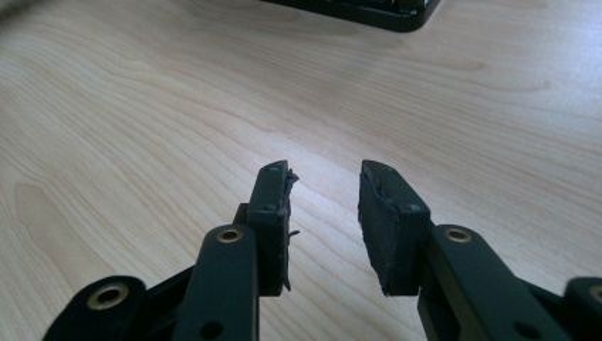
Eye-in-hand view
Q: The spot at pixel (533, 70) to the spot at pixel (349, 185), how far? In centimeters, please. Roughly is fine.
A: 12 cm
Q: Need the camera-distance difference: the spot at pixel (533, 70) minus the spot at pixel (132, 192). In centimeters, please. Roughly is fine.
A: -3 cm
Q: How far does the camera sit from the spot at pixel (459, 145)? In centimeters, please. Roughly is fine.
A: 16 cm
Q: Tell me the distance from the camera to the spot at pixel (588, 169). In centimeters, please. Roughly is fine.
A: 14 cm
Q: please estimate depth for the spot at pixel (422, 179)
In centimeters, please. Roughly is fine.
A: 15 cm
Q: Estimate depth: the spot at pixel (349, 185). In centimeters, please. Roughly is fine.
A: 16 cm
